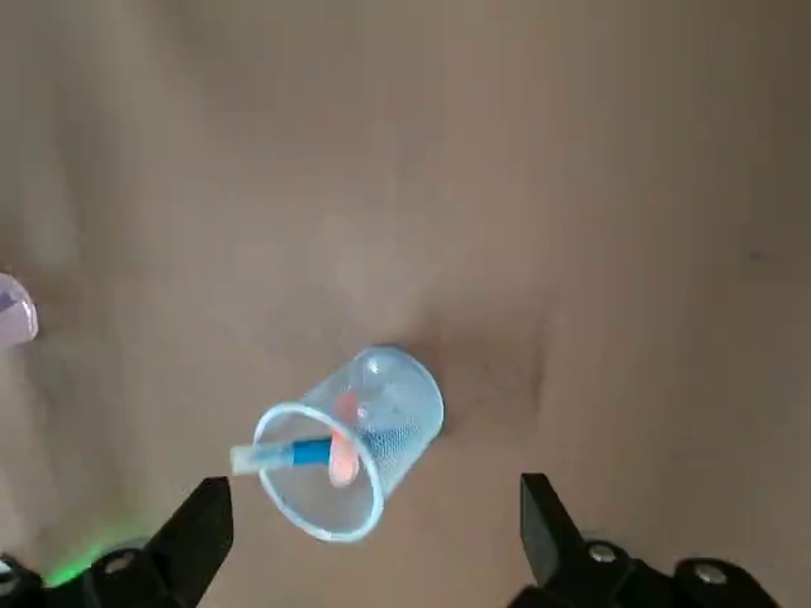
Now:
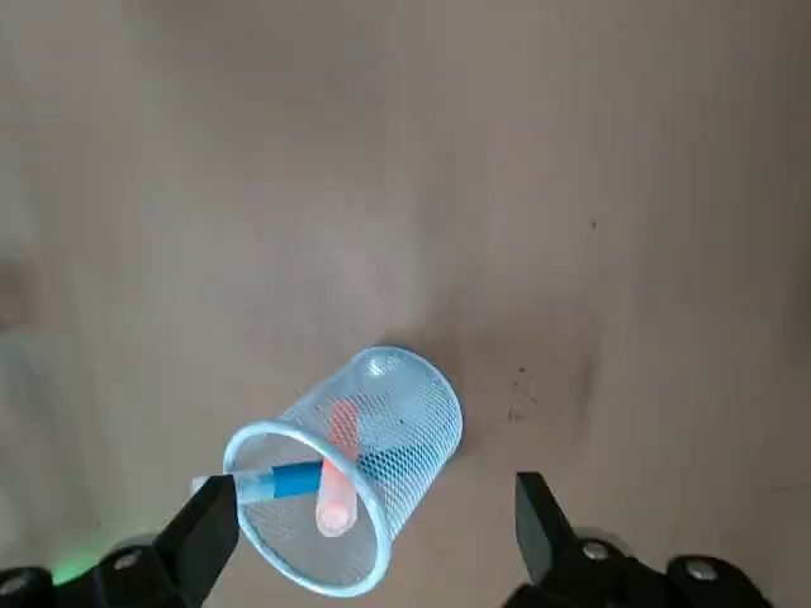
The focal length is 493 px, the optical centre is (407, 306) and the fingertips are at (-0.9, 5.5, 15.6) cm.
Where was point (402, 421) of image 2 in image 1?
[395, 410]
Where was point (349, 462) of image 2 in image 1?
[353, 434]
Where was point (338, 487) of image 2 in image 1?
[345, 452]
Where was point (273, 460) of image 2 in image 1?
[291, 437]
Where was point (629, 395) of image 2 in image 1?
[571, 384]
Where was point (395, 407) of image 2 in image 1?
[390, 399]
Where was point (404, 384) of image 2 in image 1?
[397, 379]
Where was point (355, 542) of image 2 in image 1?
[356, 502]
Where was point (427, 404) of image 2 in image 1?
[416, 397]
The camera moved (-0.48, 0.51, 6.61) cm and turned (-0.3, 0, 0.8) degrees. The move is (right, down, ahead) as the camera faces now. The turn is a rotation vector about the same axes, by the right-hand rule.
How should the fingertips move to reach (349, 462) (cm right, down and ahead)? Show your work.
Same point in image 1: (353, 434)
Lens distortion: small
Corrected for the turn = (353, 434) rotated by (0.3, 0, -0.8) degrees = (355, 432)
Disparity in y = 432 − 462 = -30 px
Pixels from centre = 432 − 306 = 126 px
Depth = (focal length × move down − pixels from centre × move ahead) ÷ disparity = (493 × 0.51 − 126 × 6.61) ÷ (-30) = (251.43 − 832.86) ÷ (-30) = -581.43 ÷ (-30) = 19.4 cm
Right of the camera = (x − centre x) × depth ÷ focal length = (349 − 407) × 19.4 ÷ 493 = -2.3 cm
Down from the camera = (y − centre y) × depth ÷ focal length = (462 − 306) × 19.4 ÷ 493 = 6.1 cm
From the fingertips = (right, down, depth) − fingertips = (-2.3, 6.1, 19.4) − (-0.9, 5.5, 15.6) = (-1.4, 0.6, 3.8) cm
Between the fingers? no
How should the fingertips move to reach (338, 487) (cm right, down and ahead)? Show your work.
Same point in image 1: (345, 452)
Lens distortion: small
Corrected for the turn = (345, 452) rotated by (0.3, 0, -0.8) degrees = (347, 450)
Disparity in y = 450 − 487 = -37 px
Pixels from centre = 450 − 306 = 144 px
Depth = (focal length × move down − pixels from centre × move ahead) ÷ disparity = (493 × 0.51 − 144 × 6.61) ÷ (-37) = (251.43 − 951.84) ÷ (-37) = -700.41 ÷ (-37) = 18.9 cm
Right of the camera = (x − centre x) × depth ÷ focal length = (338 − 407) × 18.9 ÷ 493 = -2.6 cm
Down from the camera = (y − centre y) × depth ÷ focal length = (487 − 306) × 18.9 ÷ 493 = 6.9 cm
From the fingertips = (right, down, depth) − fingertips = (-2.6, 6.9, 18.9) − (-0.9, 5.5, 15.6) = (-1.7, 1.4, 3.3) cm
Between the fingers? no
